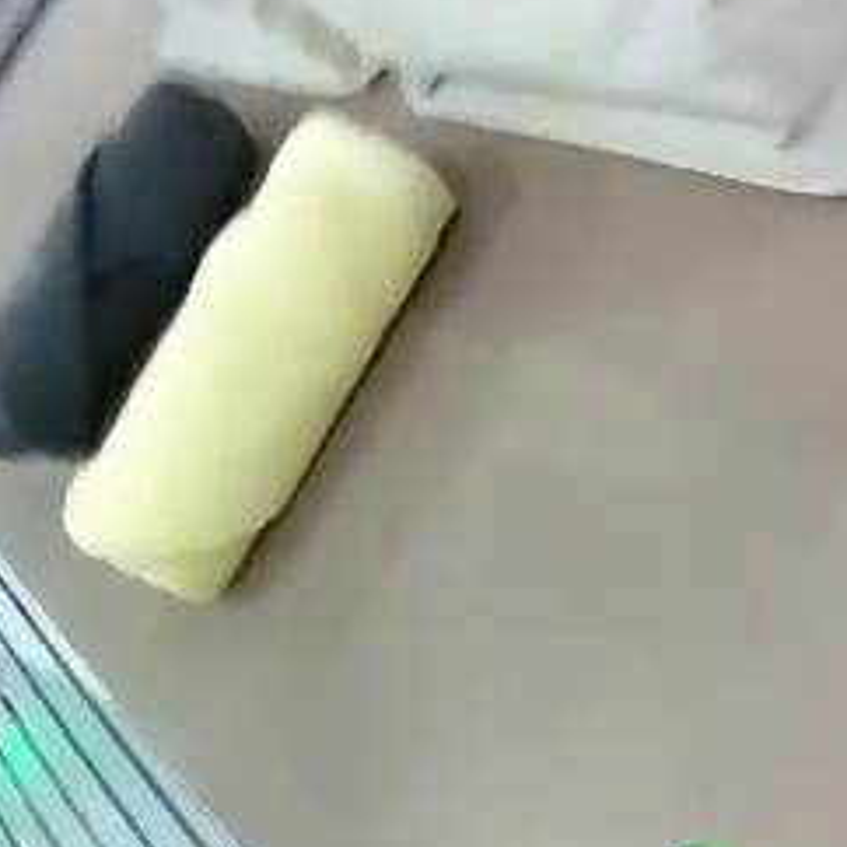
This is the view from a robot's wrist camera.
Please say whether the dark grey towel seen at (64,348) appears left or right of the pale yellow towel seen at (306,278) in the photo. left
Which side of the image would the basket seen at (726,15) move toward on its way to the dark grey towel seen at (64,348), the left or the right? left
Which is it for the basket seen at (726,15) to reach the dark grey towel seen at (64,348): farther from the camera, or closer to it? farther
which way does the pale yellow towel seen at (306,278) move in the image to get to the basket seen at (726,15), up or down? up
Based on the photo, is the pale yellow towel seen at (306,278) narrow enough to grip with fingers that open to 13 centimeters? Yes.
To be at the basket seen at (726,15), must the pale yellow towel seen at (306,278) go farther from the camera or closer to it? closer
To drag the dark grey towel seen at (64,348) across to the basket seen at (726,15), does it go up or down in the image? up
